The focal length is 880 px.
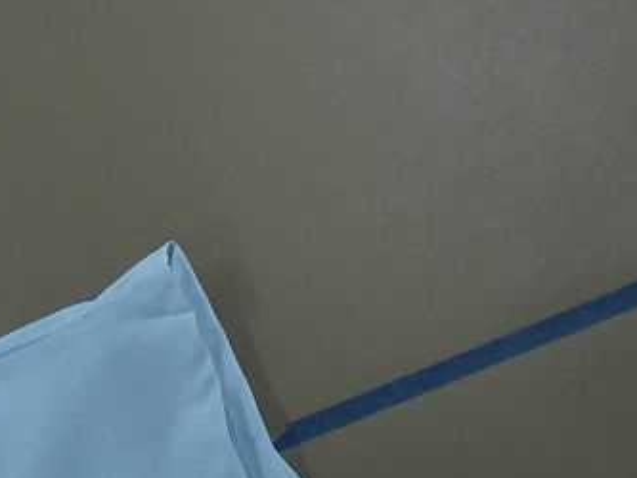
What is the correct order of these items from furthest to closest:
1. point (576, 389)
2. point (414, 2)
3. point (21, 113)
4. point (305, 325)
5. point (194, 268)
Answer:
point (21, 113) > point (414, 2) > point (194, 268) > point (305, 325) > point (576, 389)

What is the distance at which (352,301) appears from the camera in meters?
0.38

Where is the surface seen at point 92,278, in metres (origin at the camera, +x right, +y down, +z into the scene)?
(-0.108, 0.019, 0.423)

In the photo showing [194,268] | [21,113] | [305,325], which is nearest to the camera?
[305,325]

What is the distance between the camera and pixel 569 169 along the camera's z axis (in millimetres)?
384

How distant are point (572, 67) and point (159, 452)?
251mm

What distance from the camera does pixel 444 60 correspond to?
16.62 inches

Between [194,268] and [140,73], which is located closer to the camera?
[194,268]

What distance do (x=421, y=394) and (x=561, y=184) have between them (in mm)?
109

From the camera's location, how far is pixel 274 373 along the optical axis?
0.38 m

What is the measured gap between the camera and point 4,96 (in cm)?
48.4

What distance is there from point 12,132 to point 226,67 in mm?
121

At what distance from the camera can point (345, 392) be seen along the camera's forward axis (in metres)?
0.37

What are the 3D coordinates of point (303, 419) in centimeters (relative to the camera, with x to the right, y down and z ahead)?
(-0.6, 7.6, 36.8)

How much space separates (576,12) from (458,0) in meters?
0.06

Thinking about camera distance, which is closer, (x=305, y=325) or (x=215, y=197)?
(x=305, y=325)

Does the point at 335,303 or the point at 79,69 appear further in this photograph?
the point at 79,69

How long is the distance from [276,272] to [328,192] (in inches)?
1.76

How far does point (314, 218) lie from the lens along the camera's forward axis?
405 mm

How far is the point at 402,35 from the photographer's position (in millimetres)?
434

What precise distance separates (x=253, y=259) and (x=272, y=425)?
7.8 centimetres

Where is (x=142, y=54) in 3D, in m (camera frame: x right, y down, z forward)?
(-0.093, -0.097, 0.471)

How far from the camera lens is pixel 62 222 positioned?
0.44 meters
